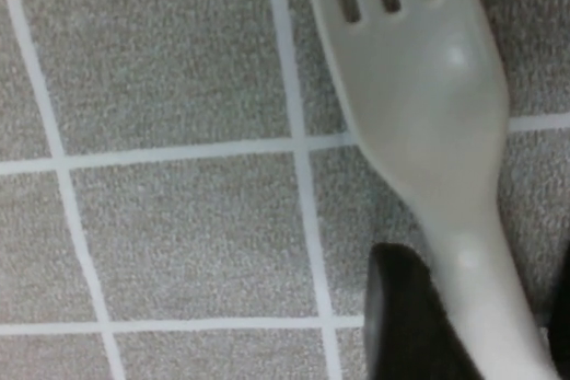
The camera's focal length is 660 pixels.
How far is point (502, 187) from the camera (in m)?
0.123
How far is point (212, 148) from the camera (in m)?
0.131
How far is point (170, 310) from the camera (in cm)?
14.6
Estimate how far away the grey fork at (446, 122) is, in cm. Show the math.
True span ≈ 2.4 cm
Opposite edges: (361, 150), (507, 103)
Span in pixels = √((507 − 361)² + (150 − 103)²) = 153 px
Depth = focal length × true span ÷ span in pixels = 660 × 2.4 ÷ 153 = 10.4 cm
